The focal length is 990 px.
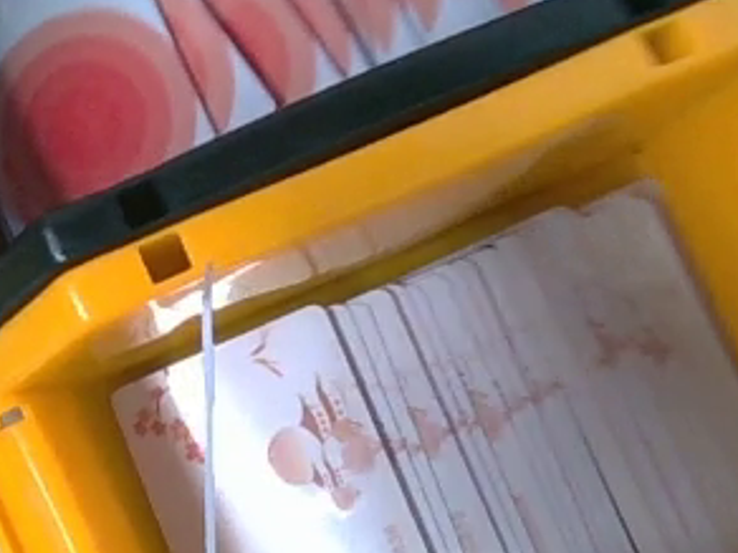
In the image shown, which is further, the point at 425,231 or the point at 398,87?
the point at 425,231

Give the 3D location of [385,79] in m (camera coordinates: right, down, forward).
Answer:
(0.002, -0.032, 0.165)

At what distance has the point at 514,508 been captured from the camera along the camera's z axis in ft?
0.700

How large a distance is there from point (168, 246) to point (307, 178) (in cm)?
2.5

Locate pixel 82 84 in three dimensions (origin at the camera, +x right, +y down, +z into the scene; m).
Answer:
(-0.065, -0.044, 0.220)

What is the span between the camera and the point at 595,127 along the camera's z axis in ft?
0.606

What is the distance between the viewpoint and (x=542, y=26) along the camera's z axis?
0.171 meters

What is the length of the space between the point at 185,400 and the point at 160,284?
5.9cm

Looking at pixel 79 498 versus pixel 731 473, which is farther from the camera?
pixel 731 473

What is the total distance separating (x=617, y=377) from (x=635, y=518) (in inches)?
1.18

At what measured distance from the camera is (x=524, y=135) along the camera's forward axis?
16.8cm

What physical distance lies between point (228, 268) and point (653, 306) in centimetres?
10.6

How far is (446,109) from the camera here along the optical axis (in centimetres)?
16.6

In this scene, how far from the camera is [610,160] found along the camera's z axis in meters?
0.229

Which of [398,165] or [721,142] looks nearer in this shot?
[398,165]

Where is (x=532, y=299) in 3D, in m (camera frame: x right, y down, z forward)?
(0.034, 0.005, 0.220)

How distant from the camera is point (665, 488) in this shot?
21.9 cm

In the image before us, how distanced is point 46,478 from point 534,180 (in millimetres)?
115

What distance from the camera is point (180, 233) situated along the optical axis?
156 mm

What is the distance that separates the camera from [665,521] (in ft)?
0.717

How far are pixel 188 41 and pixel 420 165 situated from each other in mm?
81
